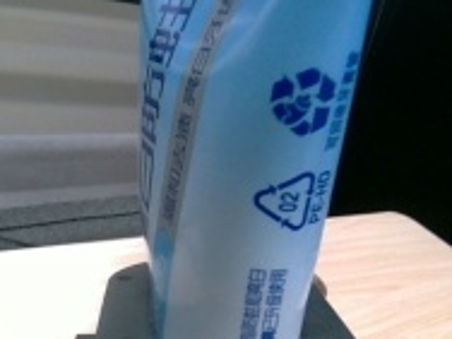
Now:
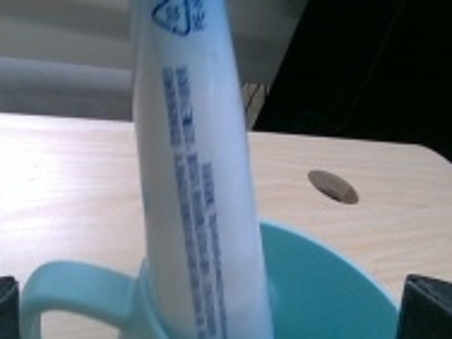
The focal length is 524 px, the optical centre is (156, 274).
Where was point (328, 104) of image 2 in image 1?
hidden
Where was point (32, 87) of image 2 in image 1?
[17, 157]
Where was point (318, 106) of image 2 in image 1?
hidden
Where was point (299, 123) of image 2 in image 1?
hidden
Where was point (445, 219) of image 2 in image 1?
[420, 299]
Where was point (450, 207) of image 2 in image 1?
[425, 283]
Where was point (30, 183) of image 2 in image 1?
out of view
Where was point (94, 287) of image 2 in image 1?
out of view
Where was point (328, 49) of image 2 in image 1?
hidden
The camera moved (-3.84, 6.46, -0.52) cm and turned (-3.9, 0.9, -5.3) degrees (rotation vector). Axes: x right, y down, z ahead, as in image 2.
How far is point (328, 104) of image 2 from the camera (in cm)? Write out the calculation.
Match in image 1: hidden, so can't triangulate
Depth by eye ≈ 145.5 cm
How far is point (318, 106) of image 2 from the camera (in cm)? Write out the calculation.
Match in image 1: hidden, so can't triangulate
Depth by eye ≈ 146.0 cm
